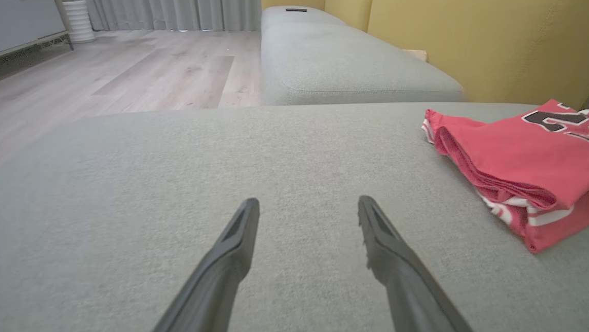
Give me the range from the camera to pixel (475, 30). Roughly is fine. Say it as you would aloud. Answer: Seventy-two centimetres
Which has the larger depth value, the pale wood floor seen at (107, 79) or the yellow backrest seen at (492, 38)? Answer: The pale wood floor
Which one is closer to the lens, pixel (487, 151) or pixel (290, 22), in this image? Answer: Pixel (487, 151)
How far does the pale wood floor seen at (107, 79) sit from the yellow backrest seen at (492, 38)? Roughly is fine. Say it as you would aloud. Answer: Two hundred seven centimetres
